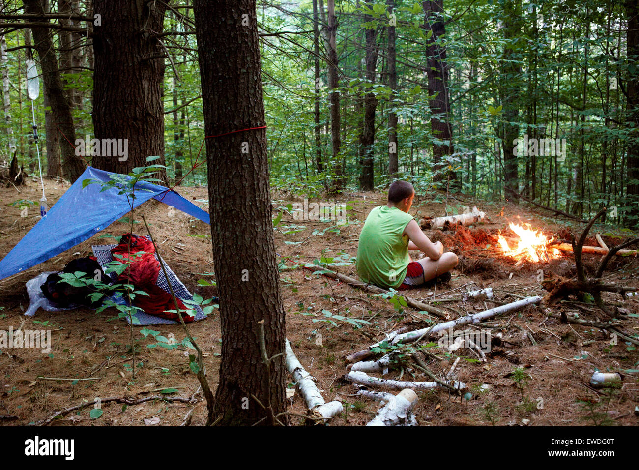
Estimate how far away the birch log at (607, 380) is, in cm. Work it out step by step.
Edges: (590, 379), (621, 381)
Real span: about 18.1 cm
Span in pixels = sqrt((621 - 590)^2 + (381 - 379)^2) = 31 px
Focal length: about 400 px
Distance from the camera = focal length * real span / span in pixels = 400 * 18.1 / 31 = 233.5 cm
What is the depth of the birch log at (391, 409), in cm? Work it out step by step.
Edges: (366, 424), (415, 424)
Real span: about 28.0 cm
Span in pixels = 415 - 366 = 49 px
Distance from the camera = focal length * real span / span in pixels = 400 * 28.0 / 49 = 228.6 cm
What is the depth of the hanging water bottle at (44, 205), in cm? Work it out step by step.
Edges: (43, 195), (44, 216)
Real span: about 29.1 cm
Span in pixels = sqrt((44 - 43)^2 + (216 - 195)^2) = 21 px
Distance from the camera = focal length * real span / span in pixels = 400 * 29.1 / 21 = 554.3 cm
